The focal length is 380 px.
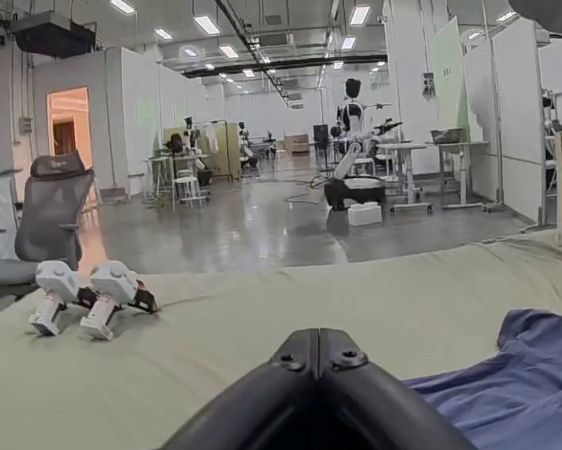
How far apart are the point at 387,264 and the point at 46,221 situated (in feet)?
6.090

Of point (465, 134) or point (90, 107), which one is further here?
point (90, 107)

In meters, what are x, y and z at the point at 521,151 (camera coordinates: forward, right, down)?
(2.878, 2.110, -0.588)

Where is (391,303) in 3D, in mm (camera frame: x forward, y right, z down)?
(960, 281, 209)

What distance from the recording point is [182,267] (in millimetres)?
3160

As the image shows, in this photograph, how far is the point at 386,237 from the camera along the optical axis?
3.289 meters

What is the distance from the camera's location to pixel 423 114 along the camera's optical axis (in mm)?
5572

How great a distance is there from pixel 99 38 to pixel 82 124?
181.2cm

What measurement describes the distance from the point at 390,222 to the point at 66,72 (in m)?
6.796

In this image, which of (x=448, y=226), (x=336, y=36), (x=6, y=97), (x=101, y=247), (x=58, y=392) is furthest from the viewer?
(x=336, y=36)

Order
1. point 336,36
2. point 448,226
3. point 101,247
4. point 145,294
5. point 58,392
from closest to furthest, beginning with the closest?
point 58,392 < point 145,294 < point 448,226 < point 101,247 < point 336,36

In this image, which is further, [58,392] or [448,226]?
[448,226]

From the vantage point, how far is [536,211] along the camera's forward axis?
2708 mm

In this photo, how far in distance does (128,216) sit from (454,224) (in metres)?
4.426

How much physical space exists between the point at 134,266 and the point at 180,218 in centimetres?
186.8

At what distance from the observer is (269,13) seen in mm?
7862

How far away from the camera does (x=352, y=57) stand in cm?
703.9

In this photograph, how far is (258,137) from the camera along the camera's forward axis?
777.5cm

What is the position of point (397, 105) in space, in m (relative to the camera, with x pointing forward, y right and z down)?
(5.720, 1.858, -1.897)

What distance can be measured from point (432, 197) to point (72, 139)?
6.698 m

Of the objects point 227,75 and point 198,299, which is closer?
point 198,299

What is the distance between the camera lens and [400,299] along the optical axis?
0.978 meters

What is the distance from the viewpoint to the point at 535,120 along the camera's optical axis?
98.88 inches
